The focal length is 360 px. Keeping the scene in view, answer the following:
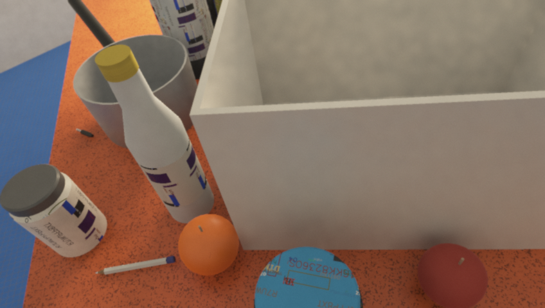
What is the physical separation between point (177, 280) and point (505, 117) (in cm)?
35.6

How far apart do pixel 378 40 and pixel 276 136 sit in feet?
0.96

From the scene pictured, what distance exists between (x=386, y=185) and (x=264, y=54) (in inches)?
11.23

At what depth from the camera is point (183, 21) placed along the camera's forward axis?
56.2cm

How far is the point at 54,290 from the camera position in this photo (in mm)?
414

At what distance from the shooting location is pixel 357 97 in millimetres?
561

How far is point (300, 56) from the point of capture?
0.51m

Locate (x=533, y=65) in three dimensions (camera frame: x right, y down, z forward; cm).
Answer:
(33.9, -11.6, 46.3)

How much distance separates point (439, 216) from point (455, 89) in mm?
278

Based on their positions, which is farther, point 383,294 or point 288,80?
point 288,80

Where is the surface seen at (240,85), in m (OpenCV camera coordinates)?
(-0.037, -0.077, 0.401)

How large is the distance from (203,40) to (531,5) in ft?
1.52

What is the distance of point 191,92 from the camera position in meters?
0.54

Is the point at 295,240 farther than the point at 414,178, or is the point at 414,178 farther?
the point at 295,240

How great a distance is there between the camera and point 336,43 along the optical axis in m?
0.49

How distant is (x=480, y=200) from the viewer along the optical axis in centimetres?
31.7

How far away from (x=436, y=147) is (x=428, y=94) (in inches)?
12.53

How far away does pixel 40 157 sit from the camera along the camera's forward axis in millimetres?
1712

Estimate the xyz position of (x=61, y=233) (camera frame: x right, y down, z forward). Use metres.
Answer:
(-0.235, 0.089, 0.395)

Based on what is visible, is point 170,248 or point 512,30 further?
point 512,30

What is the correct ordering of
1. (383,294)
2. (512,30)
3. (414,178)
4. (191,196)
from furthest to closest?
(512,30)
(191,196)
(383,294)
(414,178)

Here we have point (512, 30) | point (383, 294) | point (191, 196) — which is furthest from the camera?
point (512, 30)

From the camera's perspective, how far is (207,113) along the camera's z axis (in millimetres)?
252
